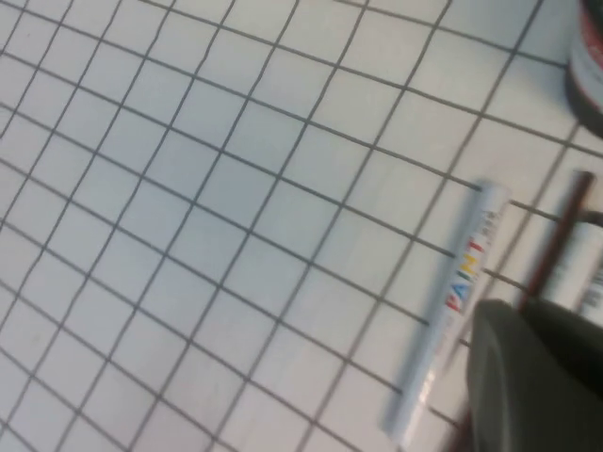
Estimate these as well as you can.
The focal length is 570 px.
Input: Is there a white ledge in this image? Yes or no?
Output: No.
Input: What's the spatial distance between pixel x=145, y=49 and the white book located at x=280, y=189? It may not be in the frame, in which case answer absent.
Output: absent
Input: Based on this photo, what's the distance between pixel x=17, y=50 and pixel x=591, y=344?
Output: About 502 millimeters.
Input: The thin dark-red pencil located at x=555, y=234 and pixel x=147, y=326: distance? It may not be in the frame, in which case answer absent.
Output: About 249 millimeters.
